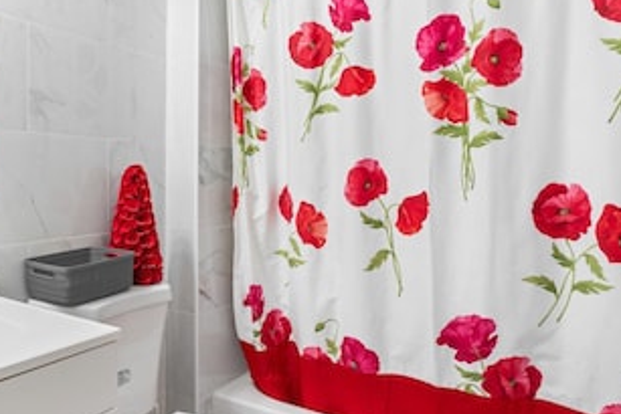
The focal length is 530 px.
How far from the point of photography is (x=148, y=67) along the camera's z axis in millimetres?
1733

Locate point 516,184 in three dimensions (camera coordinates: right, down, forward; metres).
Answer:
(0.52, -0.07, 1.55)

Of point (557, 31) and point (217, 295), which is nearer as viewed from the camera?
point (557, 31)

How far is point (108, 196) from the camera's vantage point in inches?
62.5

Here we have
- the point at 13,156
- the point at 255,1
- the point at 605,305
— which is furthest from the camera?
the point at 255,1

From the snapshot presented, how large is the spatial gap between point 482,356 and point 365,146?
0.67 m

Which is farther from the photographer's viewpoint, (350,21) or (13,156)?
(350,21)

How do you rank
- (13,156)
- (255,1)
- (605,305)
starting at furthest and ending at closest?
(255,1)
(605,305)
(13,156)

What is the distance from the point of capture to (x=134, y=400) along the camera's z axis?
4.79 feet

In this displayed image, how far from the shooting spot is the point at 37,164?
1.34 meters

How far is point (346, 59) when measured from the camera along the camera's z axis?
1.70m

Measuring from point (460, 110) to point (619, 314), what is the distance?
63 cm

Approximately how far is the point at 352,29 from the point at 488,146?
0.53 meters

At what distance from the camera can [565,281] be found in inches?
60.4

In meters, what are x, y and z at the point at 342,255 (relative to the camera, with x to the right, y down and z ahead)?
(0.08, 0.15, 1.74)

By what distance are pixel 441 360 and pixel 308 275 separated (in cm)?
45

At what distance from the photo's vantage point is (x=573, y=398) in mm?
1554

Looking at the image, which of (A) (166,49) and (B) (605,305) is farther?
(A) (166,49)

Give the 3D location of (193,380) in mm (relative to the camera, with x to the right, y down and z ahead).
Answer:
(-412, 589, 1793)

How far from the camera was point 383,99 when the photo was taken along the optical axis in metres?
1.67

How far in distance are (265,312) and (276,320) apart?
0.05 metres

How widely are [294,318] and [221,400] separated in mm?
389

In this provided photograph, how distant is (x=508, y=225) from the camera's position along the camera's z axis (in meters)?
1.57
